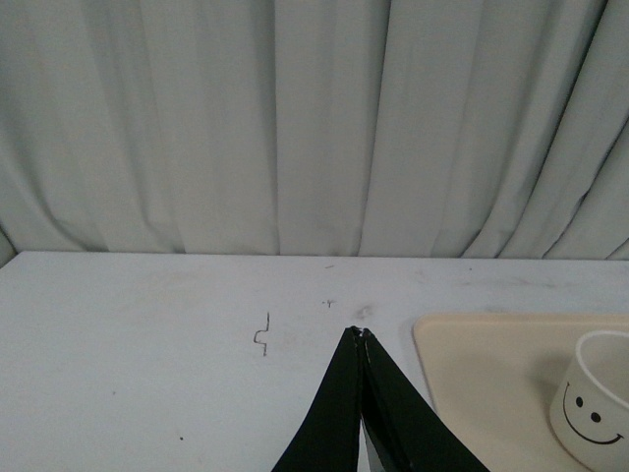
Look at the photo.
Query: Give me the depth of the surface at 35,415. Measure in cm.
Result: 36.1 centimeters
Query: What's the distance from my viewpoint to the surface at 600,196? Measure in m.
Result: 0.520 meters
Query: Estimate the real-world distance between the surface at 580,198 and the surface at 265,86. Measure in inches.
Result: 17.5 inches
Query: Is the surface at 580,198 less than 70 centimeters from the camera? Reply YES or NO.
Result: YES
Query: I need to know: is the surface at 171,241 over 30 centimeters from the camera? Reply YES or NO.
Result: YES
